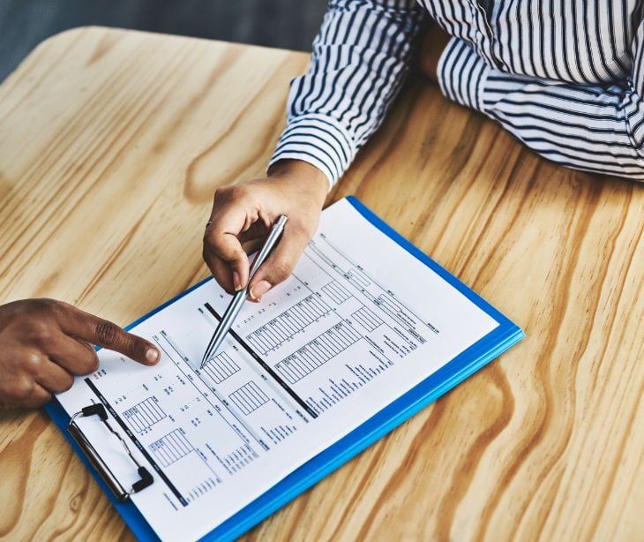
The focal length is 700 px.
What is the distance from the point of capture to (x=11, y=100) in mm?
1000

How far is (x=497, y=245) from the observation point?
760mm

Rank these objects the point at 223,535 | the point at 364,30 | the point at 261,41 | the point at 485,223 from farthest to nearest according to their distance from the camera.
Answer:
the point at 261,41 → the point at 364,30 → the point at 485,223 → the point at 223,535

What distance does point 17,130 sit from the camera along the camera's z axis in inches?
37.8

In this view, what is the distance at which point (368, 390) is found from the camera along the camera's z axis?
64 cm

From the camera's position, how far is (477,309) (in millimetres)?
689

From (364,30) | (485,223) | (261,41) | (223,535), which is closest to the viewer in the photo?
(223,535)

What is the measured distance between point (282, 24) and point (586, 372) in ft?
6.19

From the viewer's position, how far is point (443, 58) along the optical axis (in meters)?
0.92

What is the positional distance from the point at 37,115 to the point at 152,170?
8.5 inches

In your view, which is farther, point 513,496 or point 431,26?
point 431,26

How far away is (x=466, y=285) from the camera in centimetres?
71

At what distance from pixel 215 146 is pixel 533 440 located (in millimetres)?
550

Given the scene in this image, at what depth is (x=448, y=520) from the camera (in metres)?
0.56

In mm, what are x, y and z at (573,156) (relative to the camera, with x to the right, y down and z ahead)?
(290, -132, 808)

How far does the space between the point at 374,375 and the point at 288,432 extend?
0.09 metres

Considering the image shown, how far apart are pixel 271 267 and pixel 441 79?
374mm

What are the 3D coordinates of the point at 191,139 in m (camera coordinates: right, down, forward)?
(-0.17, -0.18, 0.94)

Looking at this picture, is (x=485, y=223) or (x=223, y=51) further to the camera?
(x=223, y=51)

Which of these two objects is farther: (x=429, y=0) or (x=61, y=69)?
(x=61, y=69)

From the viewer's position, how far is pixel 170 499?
58 centimetres

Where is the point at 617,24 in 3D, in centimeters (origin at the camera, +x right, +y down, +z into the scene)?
(31, -26, 75)

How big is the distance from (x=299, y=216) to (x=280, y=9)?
1.74 m
